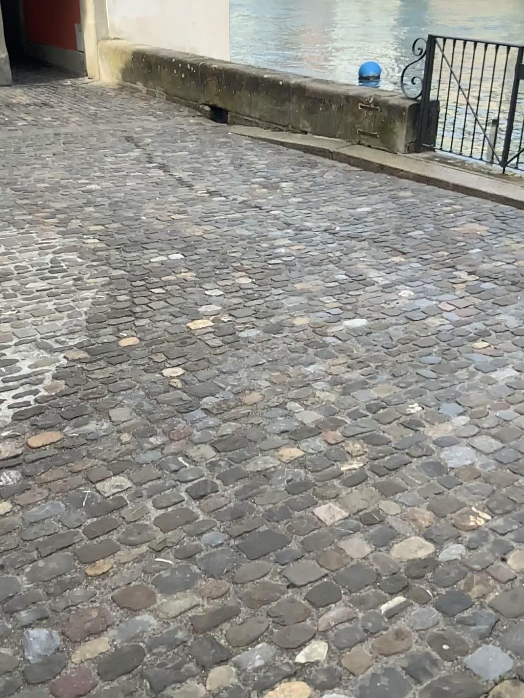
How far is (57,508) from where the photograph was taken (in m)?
2.48

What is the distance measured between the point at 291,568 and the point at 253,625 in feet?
0.79

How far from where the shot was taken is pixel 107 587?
2168 millimetres

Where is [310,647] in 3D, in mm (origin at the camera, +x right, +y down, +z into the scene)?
(119, 733, 1982)

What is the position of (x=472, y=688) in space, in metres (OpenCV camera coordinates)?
(0.48, 0.78, 1.85)

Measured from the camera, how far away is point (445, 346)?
11.9 ft

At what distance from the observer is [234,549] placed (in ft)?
7.61

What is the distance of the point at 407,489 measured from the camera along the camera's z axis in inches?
102

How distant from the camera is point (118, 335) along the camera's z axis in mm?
3644

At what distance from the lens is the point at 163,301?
404 cm

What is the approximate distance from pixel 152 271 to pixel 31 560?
2.41 meters

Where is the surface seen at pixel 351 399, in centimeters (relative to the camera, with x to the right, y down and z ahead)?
(35, 20, 315)

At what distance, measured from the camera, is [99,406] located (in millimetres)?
3042

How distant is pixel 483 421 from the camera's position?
299cm

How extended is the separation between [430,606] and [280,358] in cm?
155

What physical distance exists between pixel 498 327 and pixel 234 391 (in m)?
1.43
